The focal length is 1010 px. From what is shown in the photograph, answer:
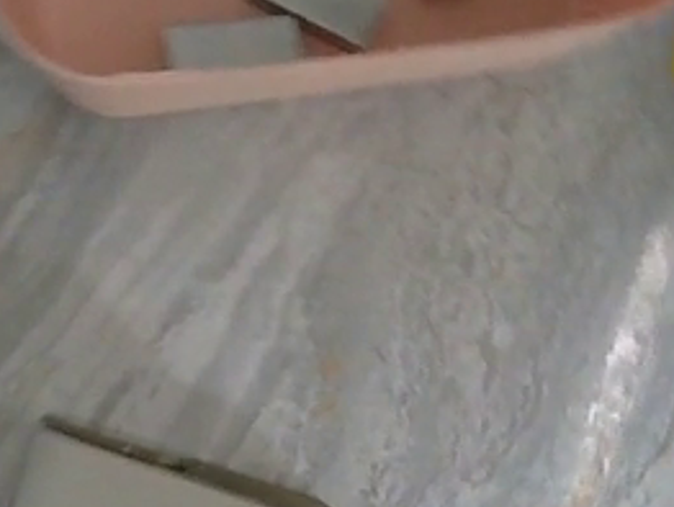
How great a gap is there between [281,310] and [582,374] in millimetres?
67

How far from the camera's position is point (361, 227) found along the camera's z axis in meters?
0.212

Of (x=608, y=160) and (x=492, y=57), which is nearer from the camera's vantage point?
(x=492, y=57)

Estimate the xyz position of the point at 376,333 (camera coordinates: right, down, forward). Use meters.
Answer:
(0.008, 0.017, 0.210)

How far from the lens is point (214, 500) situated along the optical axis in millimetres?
157

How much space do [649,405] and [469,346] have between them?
0.140 feet

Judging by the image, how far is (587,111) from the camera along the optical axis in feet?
0.741

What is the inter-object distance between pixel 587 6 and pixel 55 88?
4.51 inches

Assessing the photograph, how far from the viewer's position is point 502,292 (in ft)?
0.709

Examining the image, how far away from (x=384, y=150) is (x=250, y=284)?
0.132ft

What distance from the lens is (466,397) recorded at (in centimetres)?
21.1

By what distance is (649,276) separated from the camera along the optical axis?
22.3cm

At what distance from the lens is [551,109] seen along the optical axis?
224 millimetres

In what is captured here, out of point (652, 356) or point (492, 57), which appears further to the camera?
point (652, 356)

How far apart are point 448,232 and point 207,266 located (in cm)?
5.2

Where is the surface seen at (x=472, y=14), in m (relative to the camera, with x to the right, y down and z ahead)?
(0.029, -0.051, 0.221)

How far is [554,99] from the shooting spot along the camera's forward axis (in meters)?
0.225

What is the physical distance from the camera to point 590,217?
8.76 inches

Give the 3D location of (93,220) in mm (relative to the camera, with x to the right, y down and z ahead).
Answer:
(-49, -6, 202)

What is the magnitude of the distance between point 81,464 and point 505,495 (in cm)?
9.1
